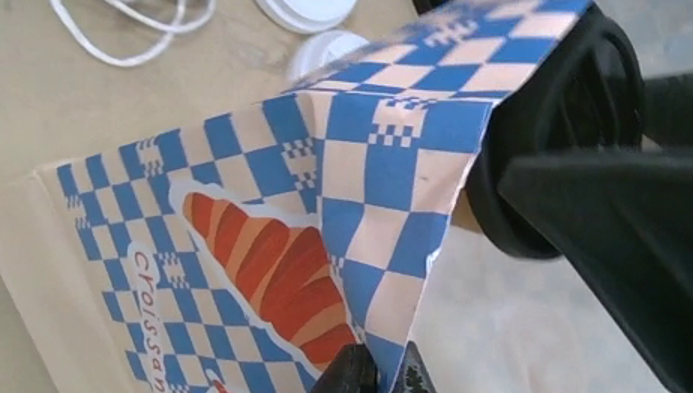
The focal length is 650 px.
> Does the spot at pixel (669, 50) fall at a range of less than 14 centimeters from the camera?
Nope
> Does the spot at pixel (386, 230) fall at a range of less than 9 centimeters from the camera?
Nope
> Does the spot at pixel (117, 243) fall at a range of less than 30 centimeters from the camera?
Yep
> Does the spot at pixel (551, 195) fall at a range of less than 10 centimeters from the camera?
Nope
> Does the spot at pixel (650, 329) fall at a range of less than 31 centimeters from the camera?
Yep
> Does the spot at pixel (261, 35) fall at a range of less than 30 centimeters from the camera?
Nope
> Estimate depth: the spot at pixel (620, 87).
The distance from the camera to the spot at pixel (620, 87) is 21.2 centimeters.
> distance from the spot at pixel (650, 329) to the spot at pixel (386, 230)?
The distance separating the spot at pixel (650, 329) and the spot at pixel (386, 230) is roughly 8.3 centimeters.
